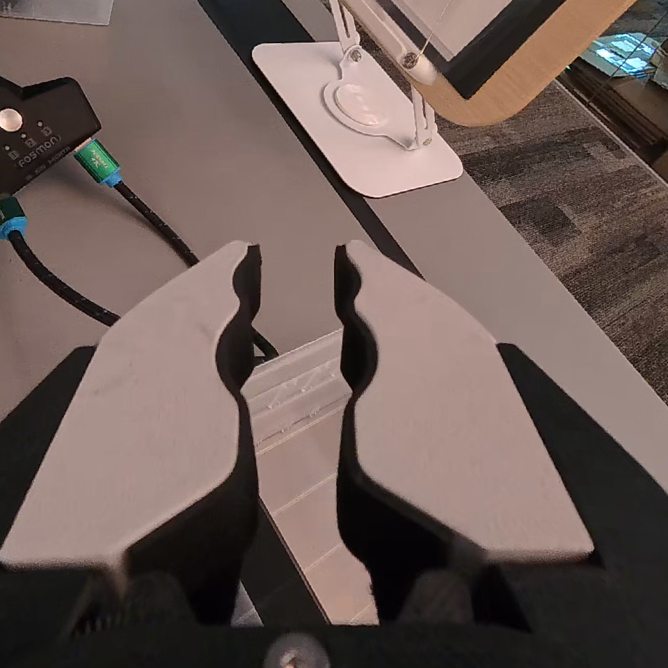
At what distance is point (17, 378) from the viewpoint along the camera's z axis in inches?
12.38

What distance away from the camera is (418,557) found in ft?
0.235

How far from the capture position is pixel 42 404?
0.082 metres

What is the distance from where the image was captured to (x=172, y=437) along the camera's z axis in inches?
3.10

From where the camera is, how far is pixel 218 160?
46.6 centimetres

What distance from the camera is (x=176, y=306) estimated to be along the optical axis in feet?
0.339

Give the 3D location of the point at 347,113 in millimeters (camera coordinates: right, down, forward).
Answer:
(11, -229, 558)

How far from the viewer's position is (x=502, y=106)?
38.6 centimetres

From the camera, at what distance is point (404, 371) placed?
0.297 feet

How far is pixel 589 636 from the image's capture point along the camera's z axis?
61 mm
